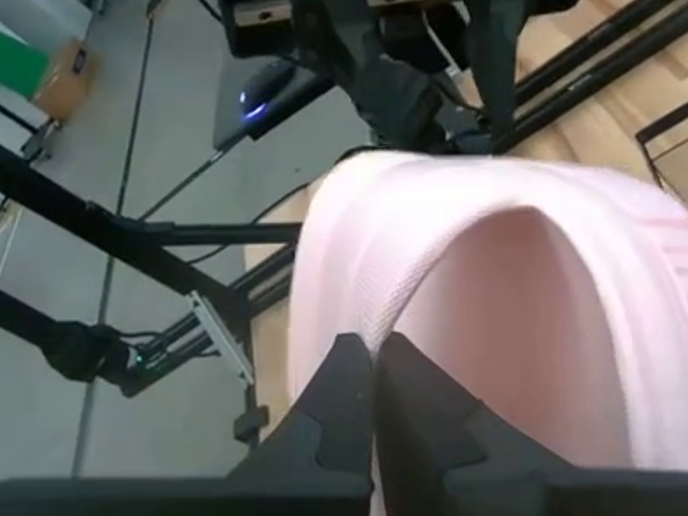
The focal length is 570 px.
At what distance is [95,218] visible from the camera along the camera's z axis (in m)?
0.685

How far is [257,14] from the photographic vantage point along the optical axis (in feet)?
0.868

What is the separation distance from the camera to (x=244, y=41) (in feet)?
0.912

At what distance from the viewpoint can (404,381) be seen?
8.3 centimetres

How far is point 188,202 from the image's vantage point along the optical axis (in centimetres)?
320.9

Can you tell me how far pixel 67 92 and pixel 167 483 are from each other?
20.691 feet

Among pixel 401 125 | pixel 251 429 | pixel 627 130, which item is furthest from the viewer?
pixel 251 429

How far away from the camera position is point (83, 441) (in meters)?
2.548

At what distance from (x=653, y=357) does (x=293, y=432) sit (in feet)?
0.213

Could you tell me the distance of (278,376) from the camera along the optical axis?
0.767 meters

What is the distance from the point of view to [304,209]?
2.945ft

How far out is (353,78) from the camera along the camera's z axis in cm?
25.3

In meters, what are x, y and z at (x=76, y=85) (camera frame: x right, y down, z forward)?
(-2.671, -1.724, 5.492)

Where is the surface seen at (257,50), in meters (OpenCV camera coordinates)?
(-0.044, -0.105, 0.284)

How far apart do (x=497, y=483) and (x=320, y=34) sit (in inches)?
9.58

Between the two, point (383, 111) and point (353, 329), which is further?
point (383, 111)

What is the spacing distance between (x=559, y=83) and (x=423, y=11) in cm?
47.5

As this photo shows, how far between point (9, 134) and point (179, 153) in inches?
115.67

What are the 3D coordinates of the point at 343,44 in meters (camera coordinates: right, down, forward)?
(-0.001, -0.093, 0.248)

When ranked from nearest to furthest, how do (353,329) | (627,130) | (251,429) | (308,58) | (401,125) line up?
(353,329) < (401,125) < (308,58) < (627,130) < (251,429)

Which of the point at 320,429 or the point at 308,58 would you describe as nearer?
the point at 320,429

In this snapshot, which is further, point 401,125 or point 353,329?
point 401,125

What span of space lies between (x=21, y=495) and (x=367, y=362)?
0.203 feet
